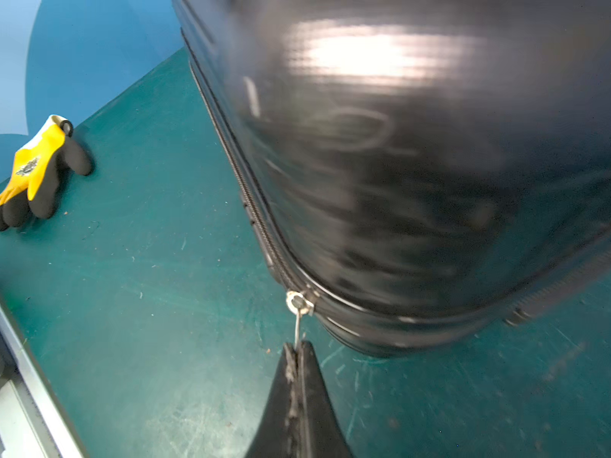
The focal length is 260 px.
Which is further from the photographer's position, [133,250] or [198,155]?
[198,155]

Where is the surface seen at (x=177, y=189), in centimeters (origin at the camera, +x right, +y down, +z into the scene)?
(-17.7, -5.1, 34.3)

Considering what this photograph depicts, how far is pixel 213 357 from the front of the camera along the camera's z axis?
0.222 metres

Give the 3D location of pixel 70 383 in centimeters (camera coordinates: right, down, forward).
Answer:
(-21.8, 13.3, 22.6)

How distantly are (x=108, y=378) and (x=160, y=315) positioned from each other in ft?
0.205

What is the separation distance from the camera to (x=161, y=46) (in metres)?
0.542

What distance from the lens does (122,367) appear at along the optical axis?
0.746 feet

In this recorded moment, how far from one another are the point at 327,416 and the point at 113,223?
0.370 metres

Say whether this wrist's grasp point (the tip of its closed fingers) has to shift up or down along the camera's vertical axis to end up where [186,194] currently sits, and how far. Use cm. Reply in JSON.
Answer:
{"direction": "up", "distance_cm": 9.3}

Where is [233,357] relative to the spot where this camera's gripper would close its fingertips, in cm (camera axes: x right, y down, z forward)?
(-5.7, 5.5, 12.5)

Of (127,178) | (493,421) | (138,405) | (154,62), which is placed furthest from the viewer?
(154,62)

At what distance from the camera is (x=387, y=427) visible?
18.4 cm

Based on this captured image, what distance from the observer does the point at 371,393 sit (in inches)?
7.72

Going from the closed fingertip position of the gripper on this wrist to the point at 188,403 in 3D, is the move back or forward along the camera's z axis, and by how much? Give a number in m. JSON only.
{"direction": "forward", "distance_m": 0.110}

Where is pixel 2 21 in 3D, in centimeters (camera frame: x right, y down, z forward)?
(-49.1, -31.4, 37.5)

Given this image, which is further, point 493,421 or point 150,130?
point 150,130

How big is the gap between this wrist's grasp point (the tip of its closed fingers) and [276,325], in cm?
14.0

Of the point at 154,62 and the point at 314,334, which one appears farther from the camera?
the point at 154,62

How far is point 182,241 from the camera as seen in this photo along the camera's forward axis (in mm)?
294

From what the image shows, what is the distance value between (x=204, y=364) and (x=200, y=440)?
4.9cm

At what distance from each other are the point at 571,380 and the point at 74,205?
1.842 ft

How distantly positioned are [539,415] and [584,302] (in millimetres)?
90

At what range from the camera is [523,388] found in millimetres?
188

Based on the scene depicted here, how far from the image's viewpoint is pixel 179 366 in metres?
0.221

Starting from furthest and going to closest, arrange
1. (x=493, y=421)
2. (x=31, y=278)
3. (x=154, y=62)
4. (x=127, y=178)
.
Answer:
(x=154, y=62), (x=127, y=178), (x=31, y=278), (x=493, y=421)

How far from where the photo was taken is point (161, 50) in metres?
0.545

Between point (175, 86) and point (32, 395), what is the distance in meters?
0.508
